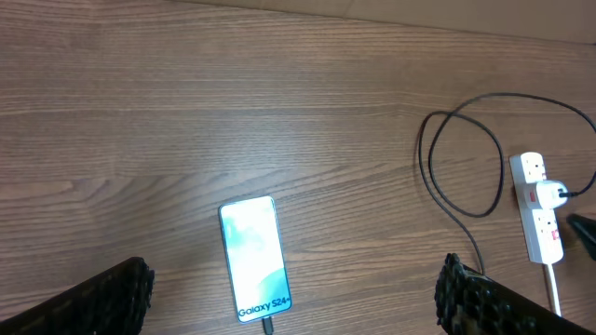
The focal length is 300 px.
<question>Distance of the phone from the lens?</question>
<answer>Approximately 41.5 cm</answer>
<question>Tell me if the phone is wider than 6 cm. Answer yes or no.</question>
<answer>Yes</answer>
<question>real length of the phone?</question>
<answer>Approximately 15.8 cm</answer>
